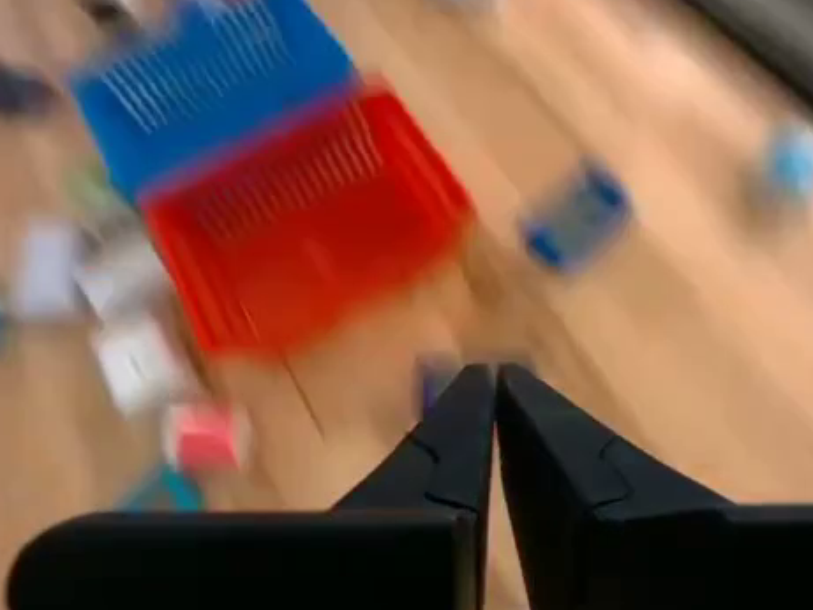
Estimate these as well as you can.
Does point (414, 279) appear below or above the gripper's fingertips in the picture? above
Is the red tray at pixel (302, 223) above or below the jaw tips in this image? above
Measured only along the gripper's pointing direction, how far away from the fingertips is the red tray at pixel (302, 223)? 252 mm
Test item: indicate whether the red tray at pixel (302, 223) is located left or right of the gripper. left
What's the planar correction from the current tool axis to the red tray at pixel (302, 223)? left: 101 mm, down: 27 mm
